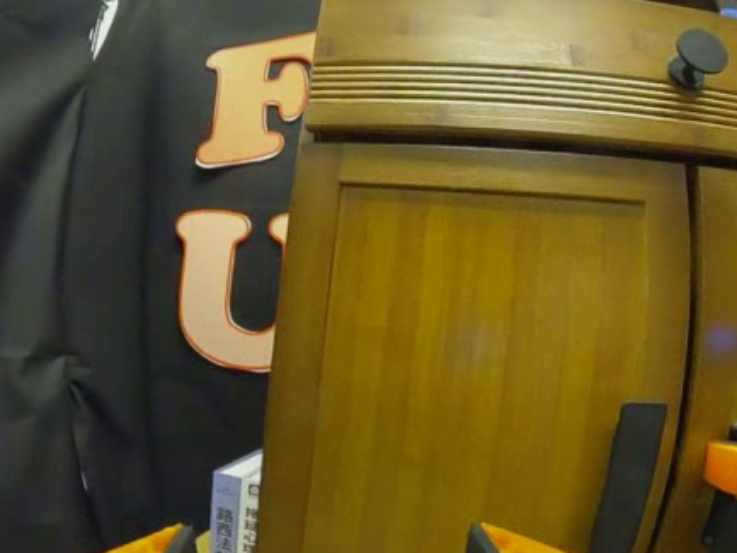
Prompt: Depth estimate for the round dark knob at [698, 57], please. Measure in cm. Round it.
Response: 29 centimetres

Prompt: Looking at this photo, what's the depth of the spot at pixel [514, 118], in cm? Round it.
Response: 35 centimetres

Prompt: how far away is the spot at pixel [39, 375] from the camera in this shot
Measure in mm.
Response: 911 millimetres

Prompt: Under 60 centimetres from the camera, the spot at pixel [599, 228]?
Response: yes

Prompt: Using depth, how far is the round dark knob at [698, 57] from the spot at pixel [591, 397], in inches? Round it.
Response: 11 inches

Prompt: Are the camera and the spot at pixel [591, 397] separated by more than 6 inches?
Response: yes

